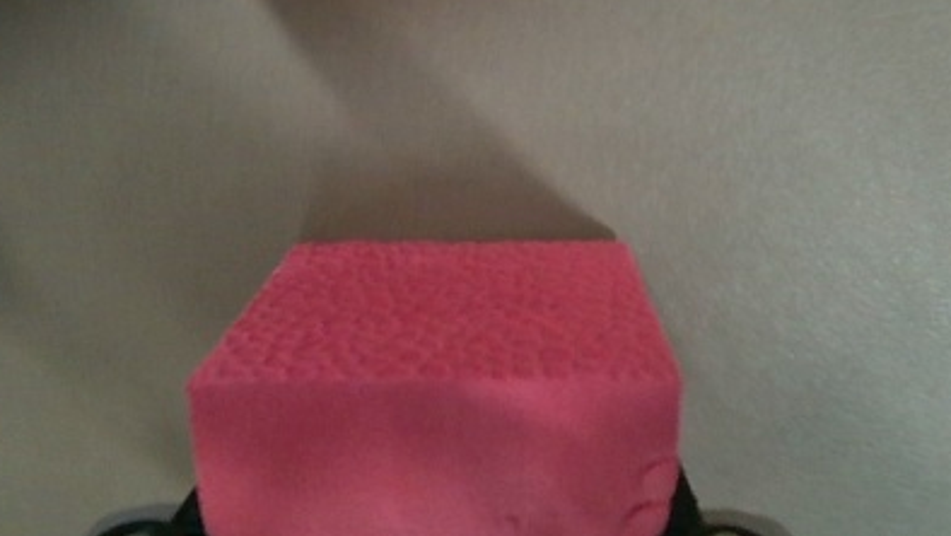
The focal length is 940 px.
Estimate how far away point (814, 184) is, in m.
0.173
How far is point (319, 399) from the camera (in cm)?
11.2
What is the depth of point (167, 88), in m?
0.166
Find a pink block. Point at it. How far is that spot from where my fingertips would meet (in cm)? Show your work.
Where the fingertips would meet: pixel (453, 491), depth ~ 16.4 cm
Pink block: pixel (438, 423), depth ~ 11.3 cm
Forward = object depth - fingertip depth = 11.3 - 16.4 = -5.1 cm
Right of the fingertips ~ 0.1 cm
Down from the fingertips ~ -2.8 cm
Straight-line distance = sqrt(forward**2 + right**2 + down**2) = sqrt((-5.1)**2 + 0.1**2 + (-2.8)**2) = 5.8 cm
